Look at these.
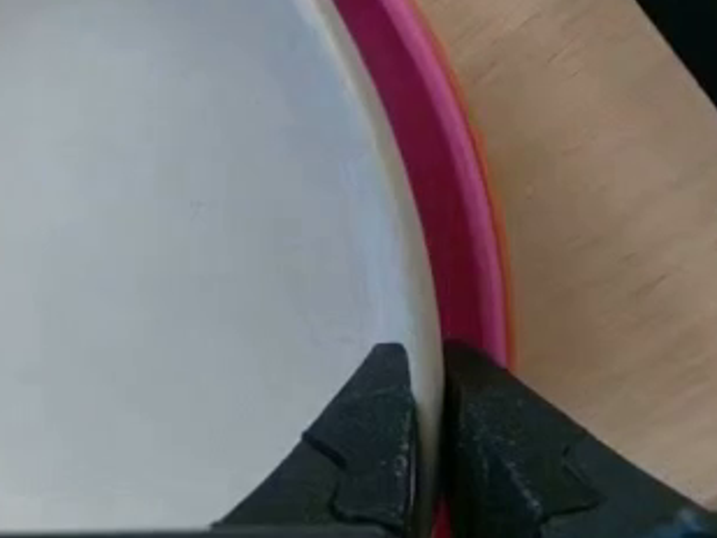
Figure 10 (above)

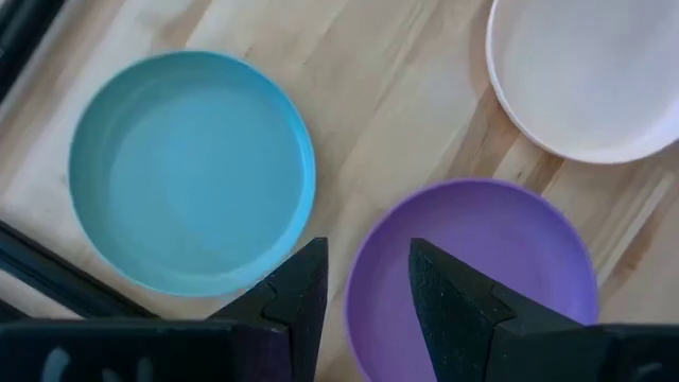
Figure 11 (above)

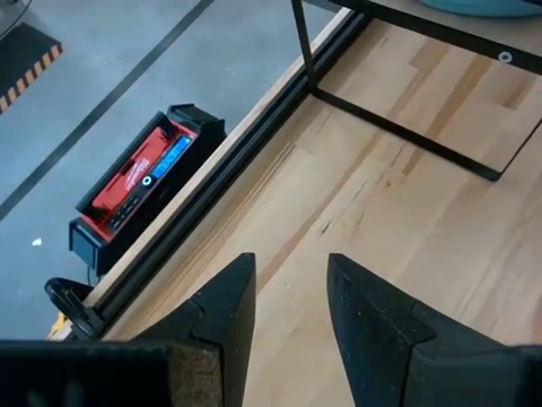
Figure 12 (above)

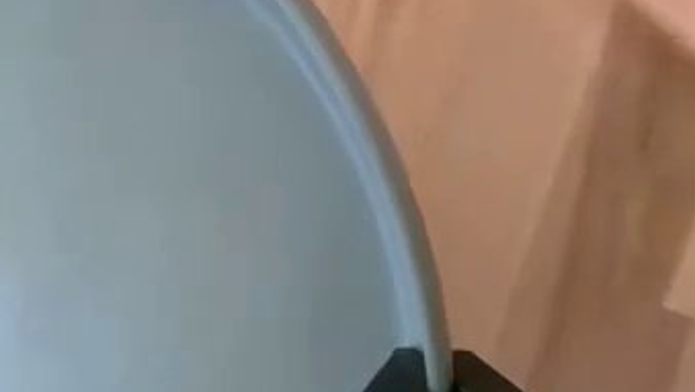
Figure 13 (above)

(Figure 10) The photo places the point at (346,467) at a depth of 3 inches.
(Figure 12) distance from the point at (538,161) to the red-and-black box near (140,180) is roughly 35 inches
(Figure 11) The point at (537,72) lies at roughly 11 inches from the camera.
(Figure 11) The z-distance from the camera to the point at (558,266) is 11 inches.
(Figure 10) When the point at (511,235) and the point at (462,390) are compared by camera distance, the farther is the point at (511,235).
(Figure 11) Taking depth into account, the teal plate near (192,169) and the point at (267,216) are 3 inches apart.
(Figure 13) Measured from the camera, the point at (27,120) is 5 inches away.
